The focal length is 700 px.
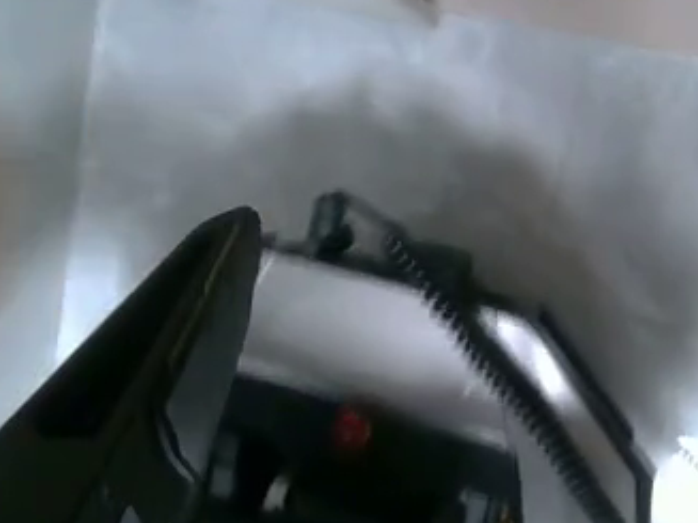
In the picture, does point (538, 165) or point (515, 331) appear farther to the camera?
point (538, 165)

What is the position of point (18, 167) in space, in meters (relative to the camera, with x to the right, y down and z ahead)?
(-0.355, -0.104, 0.841)

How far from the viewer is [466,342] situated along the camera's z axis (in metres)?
0.49

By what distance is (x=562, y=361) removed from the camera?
48.9cm

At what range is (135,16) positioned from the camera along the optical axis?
854 millimetres

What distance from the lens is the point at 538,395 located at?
0.48 m

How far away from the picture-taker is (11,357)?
92.2 cm

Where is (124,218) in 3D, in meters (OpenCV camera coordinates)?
(-0.266, -0.053, 0.915)

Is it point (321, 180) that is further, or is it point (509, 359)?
point (321, 180)

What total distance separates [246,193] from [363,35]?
8.95 inches

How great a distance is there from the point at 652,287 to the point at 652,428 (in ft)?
0.51

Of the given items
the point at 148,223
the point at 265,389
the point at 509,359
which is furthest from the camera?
the point at 148,223

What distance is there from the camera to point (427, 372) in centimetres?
58.6

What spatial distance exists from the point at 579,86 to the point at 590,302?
8.81 inches

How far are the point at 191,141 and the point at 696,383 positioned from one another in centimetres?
62.8

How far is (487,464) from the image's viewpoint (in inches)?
24.30

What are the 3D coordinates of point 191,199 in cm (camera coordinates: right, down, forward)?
(-18.1, -7.4, 87.4)

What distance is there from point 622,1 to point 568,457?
36.5 centimetres

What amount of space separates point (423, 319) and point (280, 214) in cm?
32.6

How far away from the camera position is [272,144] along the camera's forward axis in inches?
32.25

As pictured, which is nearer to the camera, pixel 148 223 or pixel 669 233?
pixel 669 233

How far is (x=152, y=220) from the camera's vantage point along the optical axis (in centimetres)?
90.0

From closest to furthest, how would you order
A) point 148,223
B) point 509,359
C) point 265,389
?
point 509,359, point 265,389, point 148,223
